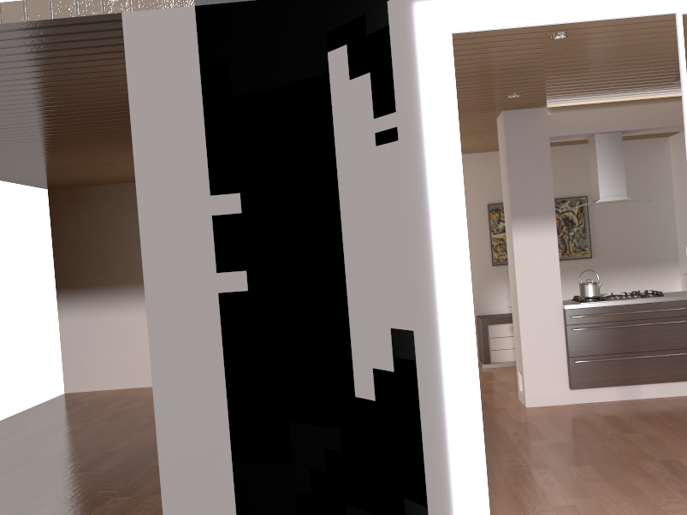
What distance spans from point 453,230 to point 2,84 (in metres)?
2.97

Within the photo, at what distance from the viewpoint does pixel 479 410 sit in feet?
11.4

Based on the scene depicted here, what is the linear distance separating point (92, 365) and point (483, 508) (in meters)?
7.73

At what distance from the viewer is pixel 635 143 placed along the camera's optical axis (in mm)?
9632

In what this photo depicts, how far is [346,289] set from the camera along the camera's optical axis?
3481 millimetres

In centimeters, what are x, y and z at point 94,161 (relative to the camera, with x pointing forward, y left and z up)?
(799, 259, 100)

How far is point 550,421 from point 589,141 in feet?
8.65

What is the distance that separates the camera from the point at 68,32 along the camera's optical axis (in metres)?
3.78

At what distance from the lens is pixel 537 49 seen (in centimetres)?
475

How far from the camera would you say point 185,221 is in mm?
3528

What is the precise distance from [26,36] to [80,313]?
6858mm

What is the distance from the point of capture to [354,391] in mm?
3481

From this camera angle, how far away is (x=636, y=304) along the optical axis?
22.0 ft

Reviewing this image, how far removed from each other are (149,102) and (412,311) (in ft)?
5.09

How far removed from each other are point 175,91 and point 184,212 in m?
0.56

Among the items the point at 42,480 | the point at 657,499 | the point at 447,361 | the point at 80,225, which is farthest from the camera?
the point at 80,225

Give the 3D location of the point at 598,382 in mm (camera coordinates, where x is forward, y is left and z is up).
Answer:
(6715, -2281, -1121)

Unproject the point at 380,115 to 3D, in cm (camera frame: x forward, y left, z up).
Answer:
(347, -17, 65)

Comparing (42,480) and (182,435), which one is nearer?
(182,435)

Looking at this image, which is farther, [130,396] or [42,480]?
[130,396]

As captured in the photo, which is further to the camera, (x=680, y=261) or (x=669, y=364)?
(x=680, y=261)

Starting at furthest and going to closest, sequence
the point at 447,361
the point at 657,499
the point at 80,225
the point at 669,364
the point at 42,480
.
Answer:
the point at 80,225
the point at 669,364
the point at 42,480
the point at 657,499
the point at 447,361

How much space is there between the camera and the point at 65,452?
6.66m
